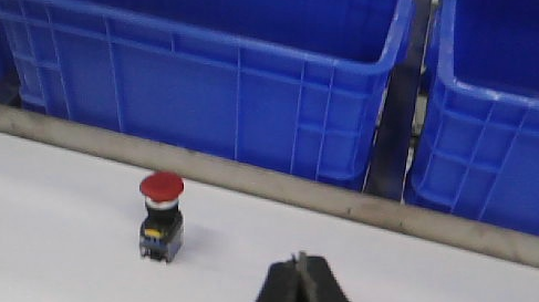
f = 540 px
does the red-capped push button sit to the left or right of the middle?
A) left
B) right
A)
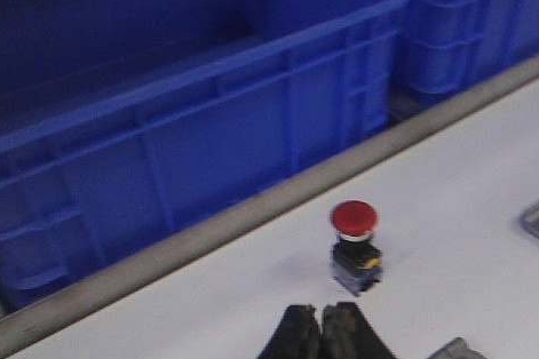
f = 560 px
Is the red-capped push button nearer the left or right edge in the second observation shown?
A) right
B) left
A)
